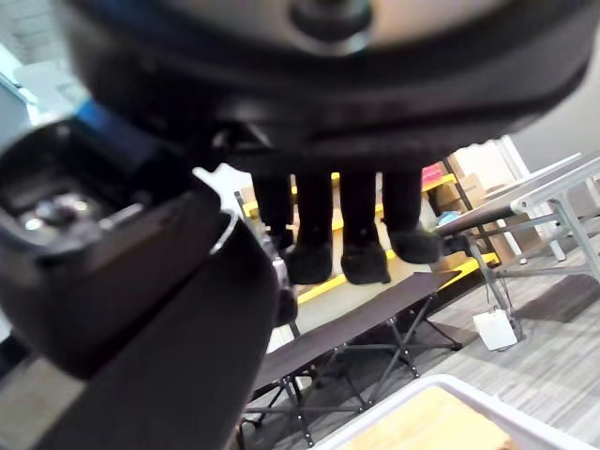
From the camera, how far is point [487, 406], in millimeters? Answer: It's about 350 mm away.
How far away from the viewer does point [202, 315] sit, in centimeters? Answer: Its depth is about 6.5 cm.
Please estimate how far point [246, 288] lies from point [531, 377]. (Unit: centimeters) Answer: About 146.0 cm, straight-line.
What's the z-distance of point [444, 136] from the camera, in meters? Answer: It's roughly 0.058 m from the lens.
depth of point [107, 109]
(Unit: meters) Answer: I'd say 0.054 m.
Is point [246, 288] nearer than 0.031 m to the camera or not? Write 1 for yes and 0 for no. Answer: 0
